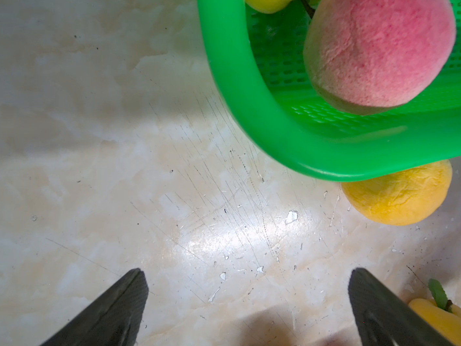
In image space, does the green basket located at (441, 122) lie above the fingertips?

yes

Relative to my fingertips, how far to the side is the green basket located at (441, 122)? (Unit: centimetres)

right: 10.3 centimetres

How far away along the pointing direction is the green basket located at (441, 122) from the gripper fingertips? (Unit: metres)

0.048 metres

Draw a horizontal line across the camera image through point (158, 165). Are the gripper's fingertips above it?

no

